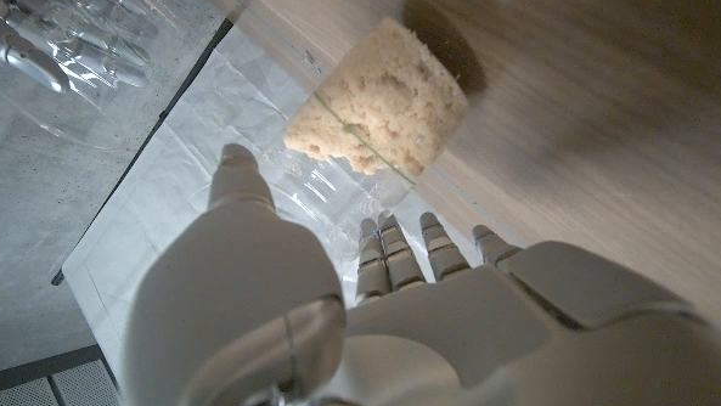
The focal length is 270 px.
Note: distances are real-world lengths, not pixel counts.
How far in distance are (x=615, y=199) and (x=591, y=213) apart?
25 millimetres

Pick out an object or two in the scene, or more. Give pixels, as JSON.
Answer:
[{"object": "sugar", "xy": [377, 107]}, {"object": "cup", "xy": [347, 172]}]

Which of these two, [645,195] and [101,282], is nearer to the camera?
[645,195]

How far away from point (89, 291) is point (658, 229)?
1178 mm

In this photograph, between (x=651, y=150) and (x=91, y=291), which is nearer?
(x=651, y=150)

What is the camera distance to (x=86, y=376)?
124.2 centimetres

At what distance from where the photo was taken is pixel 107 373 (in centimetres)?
130.0

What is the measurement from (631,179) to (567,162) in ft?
0.082

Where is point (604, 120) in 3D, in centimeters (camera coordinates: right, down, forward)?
(8.4, -2.6, 9.3)

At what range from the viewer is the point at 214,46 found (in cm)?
83.0

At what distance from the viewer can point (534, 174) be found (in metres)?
0.155

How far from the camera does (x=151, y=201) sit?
79.5 centimetres

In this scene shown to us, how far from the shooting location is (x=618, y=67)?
7.7 centimetres

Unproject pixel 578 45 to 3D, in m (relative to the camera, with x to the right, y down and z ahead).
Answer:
(0.064, -0.042, 0.081)

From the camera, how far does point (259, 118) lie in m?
0.736

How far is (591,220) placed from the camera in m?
0.146

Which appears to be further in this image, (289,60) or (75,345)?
(75,345)

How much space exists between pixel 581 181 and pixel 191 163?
0.875 m
